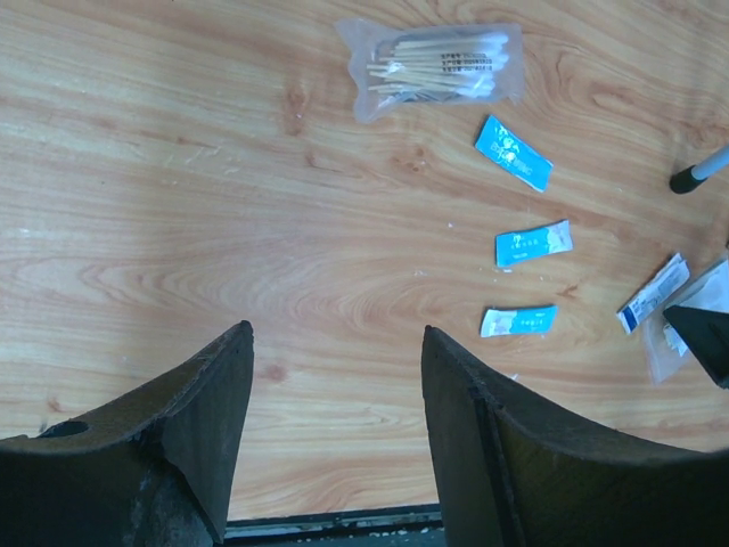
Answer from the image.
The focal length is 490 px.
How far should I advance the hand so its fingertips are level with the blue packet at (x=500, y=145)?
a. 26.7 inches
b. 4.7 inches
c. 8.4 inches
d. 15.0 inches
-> c.
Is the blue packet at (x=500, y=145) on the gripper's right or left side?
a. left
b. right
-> b.
